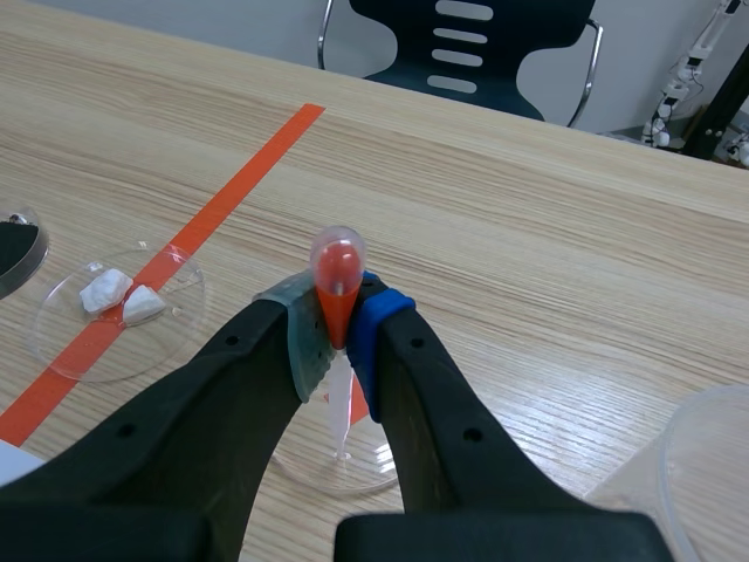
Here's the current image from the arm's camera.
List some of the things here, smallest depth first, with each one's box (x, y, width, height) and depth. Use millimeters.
1. clear plastic cup: [586, 385, 163, 177]; 143 mm
2. clear petri dish: [273, 381, 124, 115]; 210 mm
3. red tape strip: [0, 104, 324, 342]; 223 mm
4. clear petri dish: [30, 242, 175, 140]; 239 mm
5. white chalk piece: [123, 286, 42, 38]; 247 mm
6. white chalk piece: [80, 269, 53, 46]; 247 mm
7. dark plastic chair: [350, 0, 253, 126]; 937 mm

